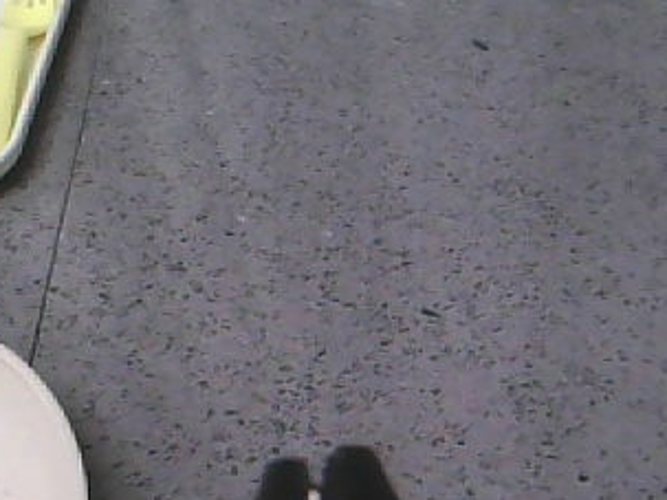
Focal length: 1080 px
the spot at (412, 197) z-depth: 39.5 cm.
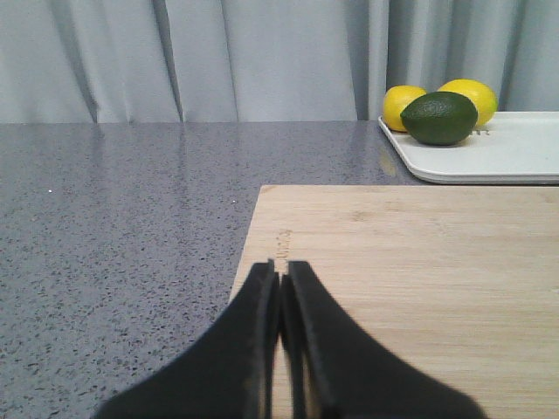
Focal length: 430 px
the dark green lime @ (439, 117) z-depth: 49.8 cm.
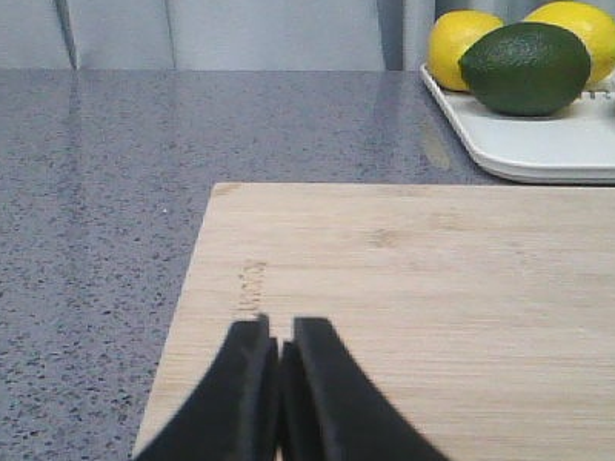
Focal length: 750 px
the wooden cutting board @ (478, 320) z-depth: 27.1 cm.
